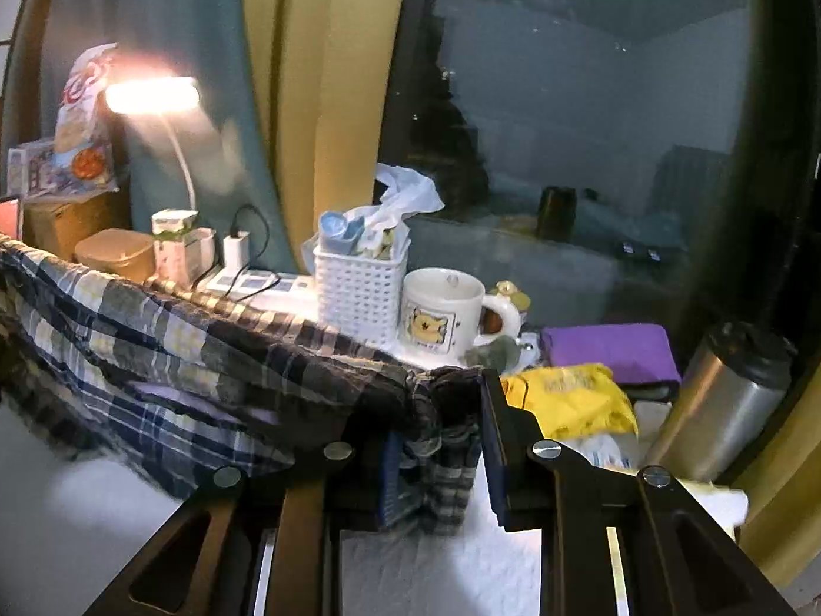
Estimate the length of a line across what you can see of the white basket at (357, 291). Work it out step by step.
True size ~ 9.6 cm
Opposite edges: (318, 298), (401, 292)
Size in pixels = sqrt((401 - 318)**2 + (298 - 292)**2) = 83 px
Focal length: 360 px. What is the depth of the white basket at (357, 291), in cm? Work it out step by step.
Distance from the camera = focal length * true size / size in pixels = 360 * 9.6 / 83 = 41.6 cm
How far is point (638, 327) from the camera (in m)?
0.474
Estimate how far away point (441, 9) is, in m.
0.452
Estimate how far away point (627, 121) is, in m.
0.563
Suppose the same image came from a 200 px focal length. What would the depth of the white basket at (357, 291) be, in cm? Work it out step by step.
Distance from the camera = focal length * true size / size in pixels = 200 * 9.6 / 83 = 23.1 cm
